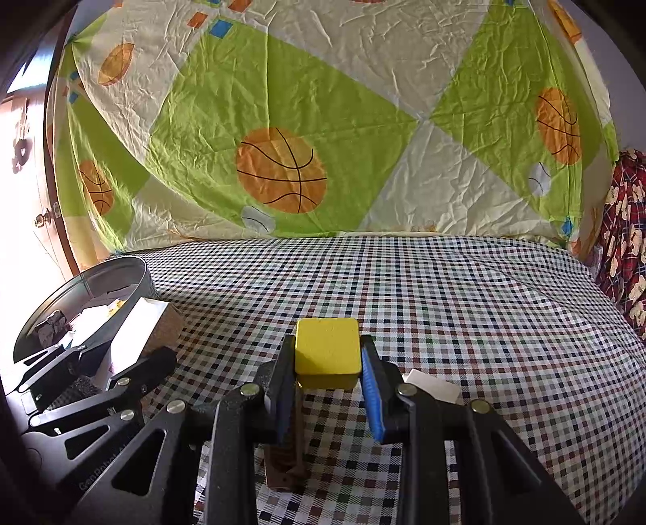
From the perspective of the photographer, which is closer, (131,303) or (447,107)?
(131,303)

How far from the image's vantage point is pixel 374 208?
0.410 metres

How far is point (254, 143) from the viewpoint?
0.355 meters

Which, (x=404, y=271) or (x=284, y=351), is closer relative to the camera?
(x=284, y=351)

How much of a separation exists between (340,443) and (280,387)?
0.097 meters

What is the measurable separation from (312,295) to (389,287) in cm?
9.4

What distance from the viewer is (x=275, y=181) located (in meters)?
0.391

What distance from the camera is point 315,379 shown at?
0.330 ft

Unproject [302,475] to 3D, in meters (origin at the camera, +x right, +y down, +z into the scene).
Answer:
(-0.014, 0.122, 0.117)

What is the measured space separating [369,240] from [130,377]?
1.294 feet

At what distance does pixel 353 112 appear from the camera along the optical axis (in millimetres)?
318

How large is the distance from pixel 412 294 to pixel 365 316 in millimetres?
70

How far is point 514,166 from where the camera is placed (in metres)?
0.312

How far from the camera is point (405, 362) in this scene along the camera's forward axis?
19.7cm

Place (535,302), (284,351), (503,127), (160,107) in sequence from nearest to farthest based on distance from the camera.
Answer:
(284,351)
(535,302)
(503,127)
(160,107)

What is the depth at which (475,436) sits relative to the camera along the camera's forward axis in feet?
0.166

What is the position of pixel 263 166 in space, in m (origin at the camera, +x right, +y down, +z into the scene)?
(-0.104, -0.186, 0.378)

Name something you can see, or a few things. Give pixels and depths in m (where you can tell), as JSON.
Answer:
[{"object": "yellow block", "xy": [327, 351], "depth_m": 0.105}, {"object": "small white carton", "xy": [432, 390]}]
